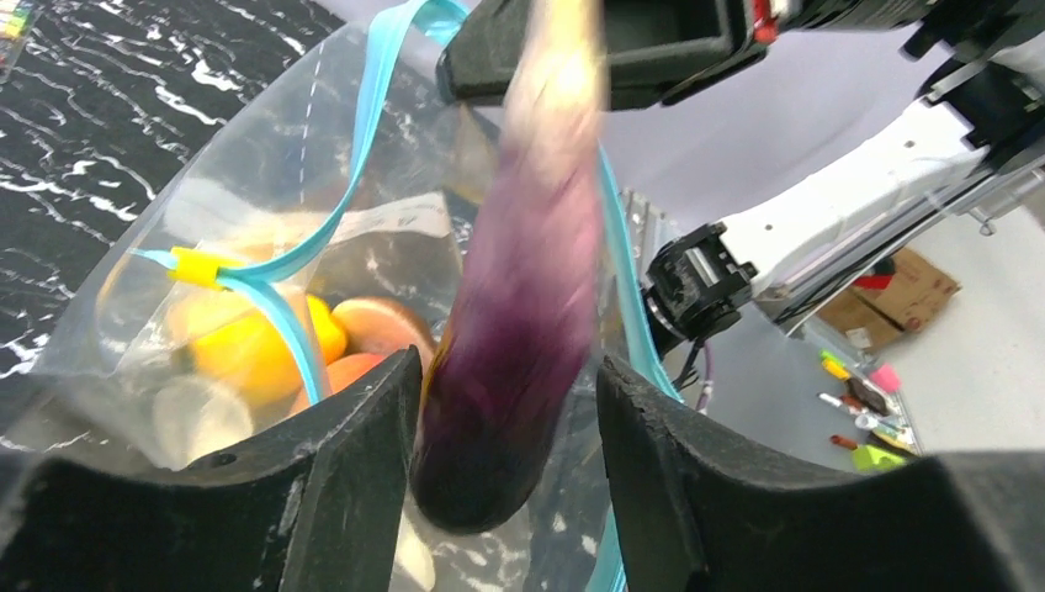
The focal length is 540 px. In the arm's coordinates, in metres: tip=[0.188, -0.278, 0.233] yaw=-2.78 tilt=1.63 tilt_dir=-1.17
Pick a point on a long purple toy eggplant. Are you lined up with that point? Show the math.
Long purple toy eggplant: pixel (513, 352)
Going straight down, the gripper lands at: (505, 368)
Gap right in the image ≈ -0.008 m
Gap up in the image ≈ -0.009 m (as if seen from straight overhead; perspective puts the point's pixel above the landing spot)
Image right, in the arm's axes = (cos(yaw), sin(yaw)) = (cos(-2.78), sin(-2.78)) = (-0.935, -0.354)
Image up, in the arm's axes = (-sin(yaw), cos(yaw)) = (0.354, -0.935)
Move = gap right · image right + gap up · image up = -0.008 · (-0.935, -0.354) + (-0.009) · (0.354, -0.935) = (0.004, 0.011) m
New position = tip + move = (0.188, -0.278) + (0.004, 0.011) = (0.192, -0.267) m
Distance to move = √(0.004² + 0.011²) = 0.012 m
Lined up (within 0.02 m)? 0.012 < 0.02, so yes
